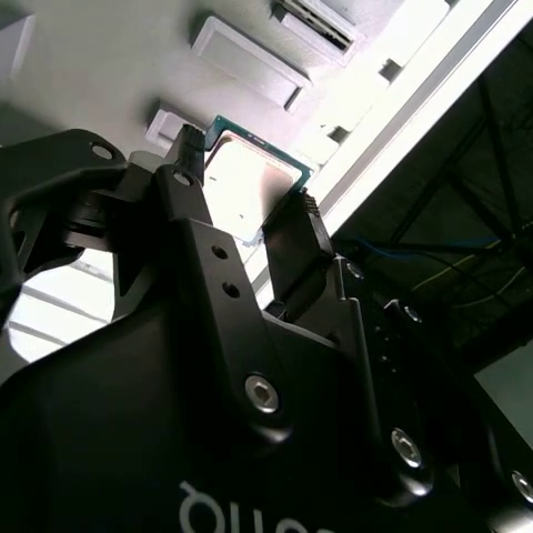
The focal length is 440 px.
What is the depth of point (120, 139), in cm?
23.3
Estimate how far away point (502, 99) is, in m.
1.053
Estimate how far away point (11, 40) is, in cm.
18.9
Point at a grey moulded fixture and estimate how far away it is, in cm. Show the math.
Position in the image: (221, 44)
Edges: (200, 31), (301, 95)
Size in the image = sqrt((301 - 200)^2 + (95 - 31)^2) = 120 px
True size ≈ 5.5 cm
Distance from the camera = focal length * true size / size in the image = 440 * 5.5 / 120 = 20.2 cm
